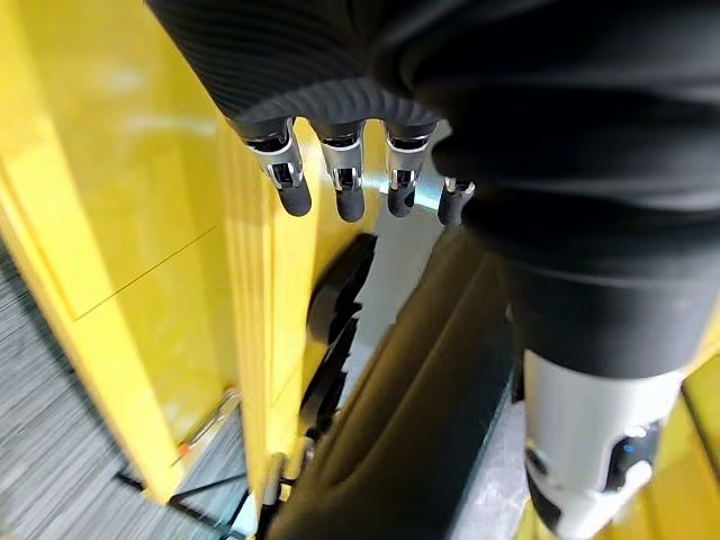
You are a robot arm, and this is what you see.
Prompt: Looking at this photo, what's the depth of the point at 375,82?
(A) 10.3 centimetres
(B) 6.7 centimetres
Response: (B)

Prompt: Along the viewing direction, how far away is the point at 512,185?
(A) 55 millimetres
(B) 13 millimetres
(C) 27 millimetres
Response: (A)

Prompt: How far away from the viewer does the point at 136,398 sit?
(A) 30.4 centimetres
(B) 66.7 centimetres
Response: (B)

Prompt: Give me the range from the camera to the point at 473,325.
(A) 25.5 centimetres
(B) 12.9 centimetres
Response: (B)

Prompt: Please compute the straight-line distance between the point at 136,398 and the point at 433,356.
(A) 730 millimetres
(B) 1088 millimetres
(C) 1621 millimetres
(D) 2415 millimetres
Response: (A)

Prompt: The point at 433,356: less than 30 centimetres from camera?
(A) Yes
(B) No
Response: (A)

